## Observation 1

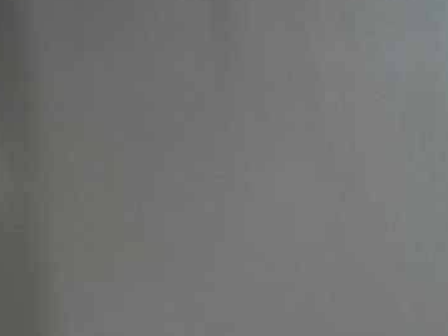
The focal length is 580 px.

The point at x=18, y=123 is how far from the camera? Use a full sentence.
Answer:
Relative to the camera, the point at x=18, y=123 sits at a depth of 0.332 m.
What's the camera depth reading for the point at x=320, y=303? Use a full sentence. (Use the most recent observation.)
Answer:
The point at x=320, y=303 has a depth from the camera of 0.359 m.
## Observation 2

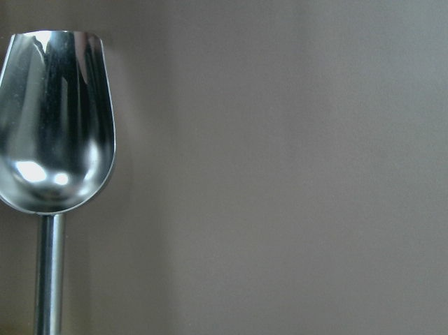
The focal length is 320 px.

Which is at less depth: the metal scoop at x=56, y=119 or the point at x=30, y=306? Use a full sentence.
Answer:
From the camera's viewpoint, the closer of the metal scoop at x=56, y=119 and the point at x=30, y=306 is the metal scoop at x=56, y=119.
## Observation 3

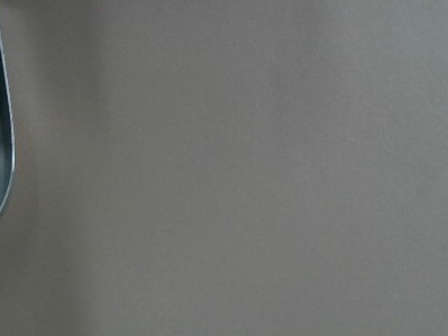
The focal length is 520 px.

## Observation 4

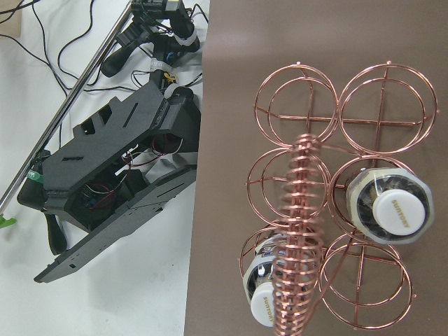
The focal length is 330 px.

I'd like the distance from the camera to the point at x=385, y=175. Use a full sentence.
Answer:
The point at x=385, y=175 has a depth from the camera of 0.280 m.
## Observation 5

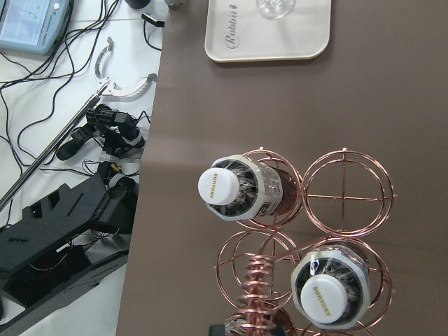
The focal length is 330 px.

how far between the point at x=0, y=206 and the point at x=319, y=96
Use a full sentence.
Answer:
A string stretched from the point at x=0, y=206 to the point at x=319, y=96 would measure 0.760 m.
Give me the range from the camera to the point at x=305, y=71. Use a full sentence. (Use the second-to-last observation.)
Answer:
The estimated depth of the point at x=305, y=71 from the camera is 0.451 m.
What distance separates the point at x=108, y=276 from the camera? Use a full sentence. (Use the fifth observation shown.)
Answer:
Judging by eye, the point at x=108, y=276 is 0.717 m from the camera.
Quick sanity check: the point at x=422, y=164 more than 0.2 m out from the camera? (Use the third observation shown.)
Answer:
Yep.
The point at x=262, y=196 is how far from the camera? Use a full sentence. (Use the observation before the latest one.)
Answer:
The z-distance from the camera to the point at x=262, y=196 is 0.475 m.
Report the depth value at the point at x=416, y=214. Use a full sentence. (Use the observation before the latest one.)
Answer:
The z-distance from the camera to the point at x=416, y=214 is 0.255 m.
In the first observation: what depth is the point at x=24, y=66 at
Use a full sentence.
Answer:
The camera sees the point at x=24, y=66 at a depth of 0.331 m.
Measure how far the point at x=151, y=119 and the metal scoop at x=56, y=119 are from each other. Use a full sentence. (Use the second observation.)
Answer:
Measured point to point, the point at x=151, y=119 and the metal scoop at x=56, y=119 are 0.074 m apart.
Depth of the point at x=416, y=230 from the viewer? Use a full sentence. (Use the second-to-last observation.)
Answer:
The depth at the point at x=416, y=230 is 0.262 m.
